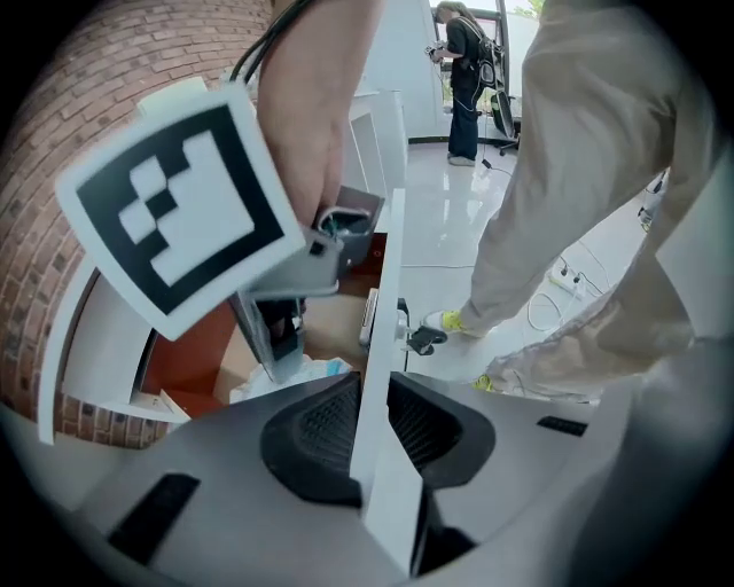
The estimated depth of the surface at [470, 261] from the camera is 0.924 m.
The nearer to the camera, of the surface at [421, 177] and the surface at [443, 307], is the surface at [443, 307].
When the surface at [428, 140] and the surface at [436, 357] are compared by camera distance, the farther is the surface at [428, 140].
